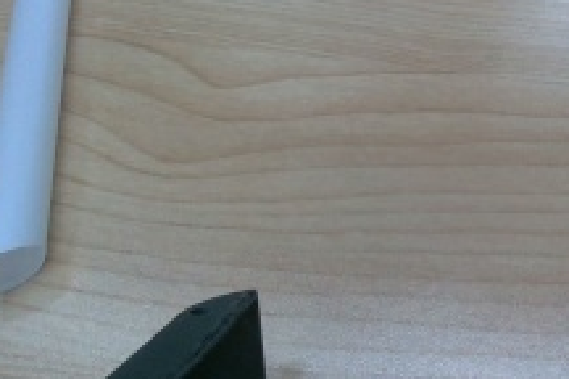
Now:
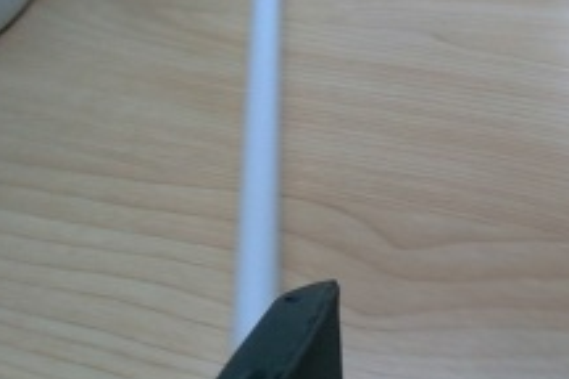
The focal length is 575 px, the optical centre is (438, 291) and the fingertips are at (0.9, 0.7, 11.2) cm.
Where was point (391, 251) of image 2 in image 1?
[205, 91]
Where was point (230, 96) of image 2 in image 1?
out of view
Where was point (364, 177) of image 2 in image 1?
[178, 12]
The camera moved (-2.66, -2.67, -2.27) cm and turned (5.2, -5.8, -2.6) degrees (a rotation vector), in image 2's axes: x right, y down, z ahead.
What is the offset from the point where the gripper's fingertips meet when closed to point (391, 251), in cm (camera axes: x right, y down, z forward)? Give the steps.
Same point in image 1: (205, 91)
Lens distortion: small
Corrected for the turn = (205, 91) rotated by (-5.2, 5.8, 2.6) degrees = (283, 145)
Parallax in x = 283 - 391 = -108 px
Pixels from centre = 283 - 438 = -155 px
Depth = (focal length × move right - pixels from centre × move ahead) / parallax = (575 × (-2.66) - (-155) × (-2.27)) / (-108) = (-1529.5 - 351.85) / (-108) = -1881.35 / (-108) = 17.4 cm
Right of the camera = (x - centre x) × depth / focal length = (391 - 438) × 17.4 / 575 = -1.4 cm
Down from the camera = (y - centre y) × depth / focal length = (251 - 291) × 17.4 / 575 = -1.2 cm
From the fingertips = (right, down, depth) - fingertips = (-1.4, -1.2, 17.4) - (0.9, 0.7, 11.2) = (-2.3, -1.9, 6.2) cm
Between the fingers? no
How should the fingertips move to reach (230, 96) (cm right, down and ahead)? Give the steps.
Same point in image 1: out of view, so can't triangulate
Depth ≈ 22.1 cm
Right of the camera = (x - centre x) × depth / focal length = (230 - 438) × 22.1 / 575 = -8.0 cm
Down from the camera = (y - centre y) × depth / focal length = (96 - 291) × 22.1 / 575 = -7.5 cm
From the fingertips = (right, down, depth) - fingertips = (-8.0, -7.5, 22.1) - (0.9, 0.7, 11.2) = (-8.9, -8.2, 10.9) cm
Between the fingers? no
